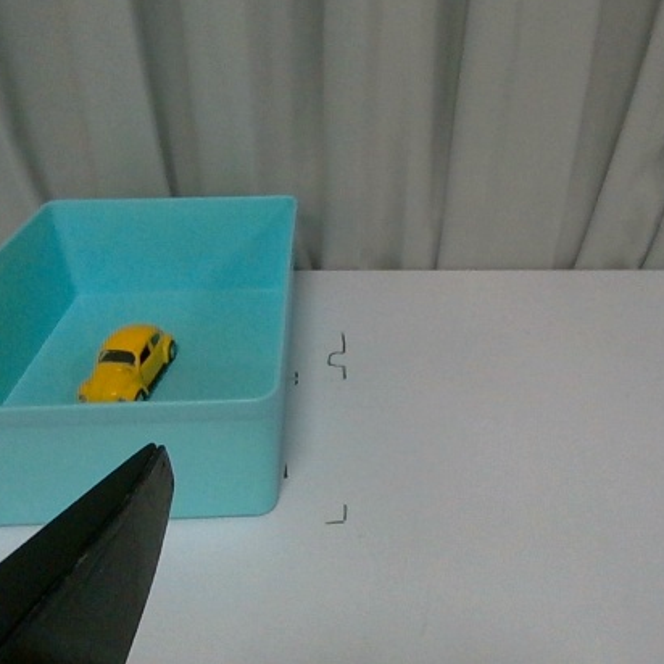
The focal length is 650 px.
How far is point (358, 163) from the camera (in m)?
0.595
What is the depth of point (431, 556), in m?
0.395
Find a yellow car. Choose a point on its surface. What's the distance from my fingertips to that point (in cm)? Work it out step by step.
Where the fingertips would meet: at (418, 449), depth ~ 10.2 cm
Yellow car: at (134, 356), depth ~ 47.3 cm
Forward = object depth - fingertip depth = 47.3 - 10.2 = 37.1 cm
Right of the fingertips ~ -17.6 cm
Down from the fingertips ~ 1.0 cm
Distance = sqrt(forward**2 + right**2 + down**2) = sqrt(37.1**2 + (-17.6)**2 + 1.0**2) = 41.1 cm
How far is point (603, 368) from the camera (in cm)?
56.3
